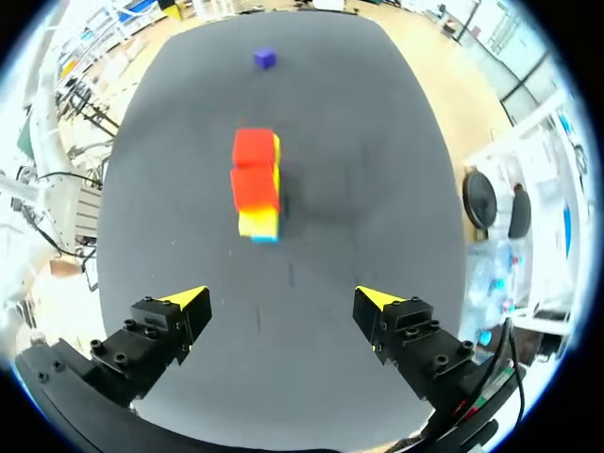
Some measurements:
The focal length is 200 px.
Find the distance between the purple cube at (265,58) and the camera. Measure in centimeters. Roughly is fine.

27 centimeters.

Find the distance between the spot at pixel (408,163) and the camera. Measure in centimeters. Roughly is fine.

26 centimeters.

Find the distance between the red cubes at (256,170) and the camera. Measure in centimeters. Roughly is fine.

14 centimeters.

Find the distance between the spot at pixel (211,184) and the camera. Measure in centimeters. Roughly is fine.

26 centimeters.

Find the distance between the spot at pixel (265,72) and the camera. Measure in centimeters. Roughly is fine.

29 centimeters.

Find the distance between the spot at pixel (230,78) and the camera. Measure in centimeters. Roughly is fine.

30 centimeters.

